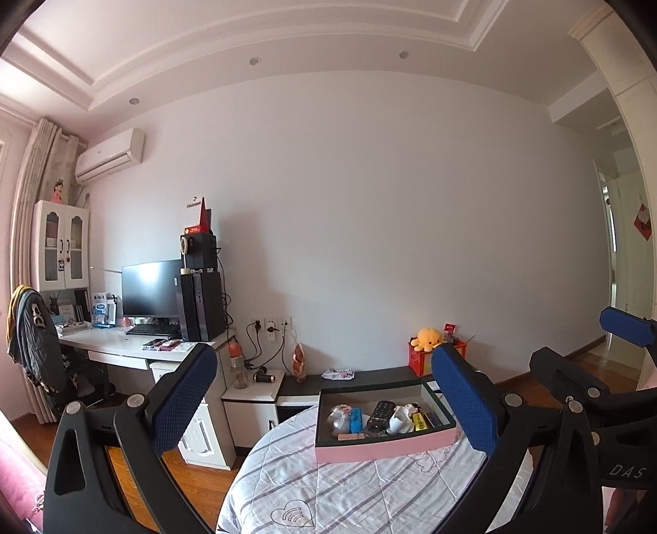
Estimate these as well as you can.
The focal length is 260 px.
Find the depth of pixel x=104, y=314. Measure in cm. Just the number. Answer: 149
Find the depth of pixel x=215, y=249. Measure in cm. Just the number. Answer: 146
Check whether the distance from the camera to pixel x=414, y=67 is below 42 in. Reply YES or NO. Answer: NO
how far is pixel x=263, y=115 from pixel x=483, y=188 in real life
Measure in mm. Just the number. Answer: 1711
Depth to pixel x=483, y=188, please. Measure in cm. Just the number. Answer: 163
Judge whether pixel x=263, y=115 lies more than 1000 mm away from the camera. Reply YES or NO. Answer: YES
